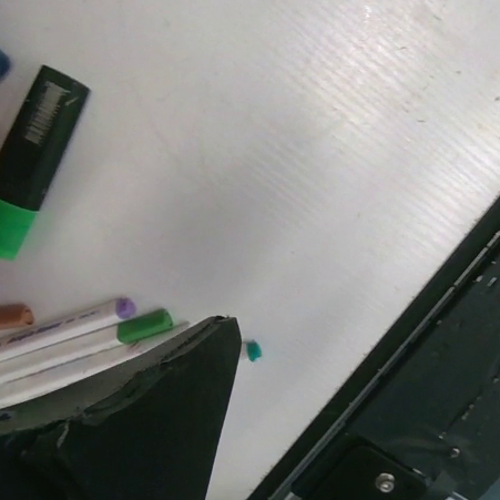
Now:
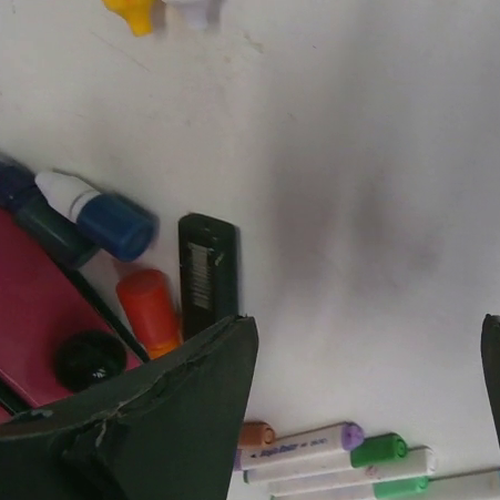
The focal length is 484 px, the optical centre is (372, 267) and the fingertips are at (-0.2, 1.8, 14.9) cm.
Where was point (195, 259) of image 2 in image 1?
[47, 97]
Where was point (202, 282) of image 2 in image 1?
[44, 118]
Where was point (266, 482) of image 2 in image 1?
[0, 381]
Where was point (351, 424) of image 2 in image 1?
[126, 299]
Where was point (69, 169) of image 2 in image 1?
out of view
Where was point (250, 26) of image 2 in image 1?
out of view
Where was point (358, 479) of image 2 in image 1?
[117, 358]
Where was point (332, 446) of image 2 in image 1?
[104, 314]
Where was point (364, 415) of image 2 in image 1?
[139, 292]
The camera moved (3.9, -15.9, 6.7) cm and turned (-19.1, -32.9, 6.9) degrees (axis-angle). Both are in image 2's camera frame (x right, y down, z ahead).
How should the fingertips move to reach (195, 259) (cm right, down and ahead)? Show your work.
Match in image 1: (47, 97)
Lens distortion: small
With the camera's turn undone = (47, 97) rotated by (19.1, 32.9, -6.9) degrees = (318, -34)
Shift in y = -34 - 259 = -293 px
Pixels from centre = -34 - 267 = -301 px
Depth = (focal length * move down - pixels from centre * move ahead) / shift = (484 * (-15.9) - (-301) * 6.7) / (-293) = (-7695.6 - (-2016.7)) / (-293) = -5678.9 / (-293) = 19.4 cm
Right of the camera = (x - centre x) * depth / focal length = (195 - 372) * 19.4 / 484 = -7.1 cm
Down from the camera = (y - centre y) * depth / focal length = (259 - 267) * 19.4 / 484 = -0.3 cm
Offset = (right, down, depth) - fingertips = (-7.1, -0.3, 19.4) - (-0.2, 1.8, 14.9) = (-6.9, -2.1, 4.5) cm
Is that point where the fingertips would close? no
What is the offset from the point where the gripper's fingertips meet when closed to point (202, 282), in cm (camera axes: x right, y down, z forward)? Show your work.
Match in image 1: (44, 118)
Lens distortion: small
With the camera's turn undone = (44, 118) rotated by (19.1, 32.9, -6.9) degrees = (320, -11)
Shift in y = -11 - 282 = -293 px
Pixels from centre = -11 - 267 = -278 px
Depth = (focal length * move down - pixels from centre * move ahead) / shift = (484 * (-15.9) - (-278) * 6.7) / (-293) = (-7695.6 - (-1862.6)) / (-293) = -5833 / (-293) = 19.9 cm
Right of the camera = (x - centre x) * depth / focal length = (202 - 372) * 19.9 / 484 = -7.0 cm
Down from the camera = (y - centre y) * depth / focal length = (282 - 267) * 19.9 / 484 = 0.6 cm
Offset = (right, down, depth) - fingertips = (-7.0, 0.6, 19.9) - (-0.2, 1.8, 14.9) = (-6.8, -1.2, 5.0) cm
Is that point where the fingertips would close? no
